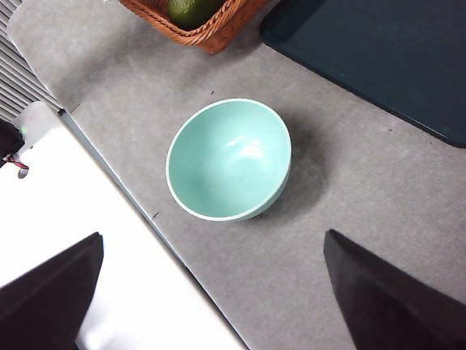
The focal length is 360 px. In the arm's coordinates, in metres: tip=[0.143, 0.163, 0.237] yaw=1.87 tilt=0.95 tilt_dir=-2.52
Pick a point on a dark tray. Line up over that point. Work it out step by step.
Dark tray: pixel (385, 39)
Where the gripper would land: (320, 311)
Offset right in the image: about 0.100 m
Offset up in the image: about 0.251 m
Image right, in the arm's axes = (cos(yaw), sin(yaw)) = (cos(1.87), sin(1.87)) = (-0.295, 0.956)
Image up, in the arm's axes = (-sin(yaw), cos(yaw)) = (-0.956, -0.295)
Move = offset right * image right + offset up * image up = 0.100 * (-0.295, 0.956) + 0.251 * (-0.956, -0.295) = (-0.269, 0.022) m
New position = tip + move = (0.143, 0.163) + (-0.269, 0.022) = (-0.126, 0.185) m
Distance to move = sqrt((-0.269)^2 + 0.022^2) = 0.270 m
Already lined up (within 0.02 m)? 0.270 >= 0.02, so no
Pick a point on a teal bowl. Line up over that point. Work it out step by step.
Teal bowl: pixel (228, 160)
Where the gripper would land: (320, 311)
Offset right in the image: about -0.071 m
Offset up in the image: about 0.145 m
Image right, in the arm's axes = (cos(yaw), sin(yaw)) = (cos(1.87), sin(1.87)) = (-0.295, 0.956)
Image up, in the arm's axes = (-sin(yaw), cos(yaw)) = (-0.956, -0.295)
Move = offset right * image right + offset up * image up = -0.071 * (-0.295, 0.956) + 0.145 * (-0.956, -0.295) = (-0.118, -0.111) m
New position = tip + move = (0.143, 0.163) + (-0.118, -0.111) = (0.025, 0.052) m
Distance to move = sqrt((-0.118)^2 + (-0.111)^2) = 0.162 m
Already lined up (within 0.02 m)? 0.162 >= 0.02, so no
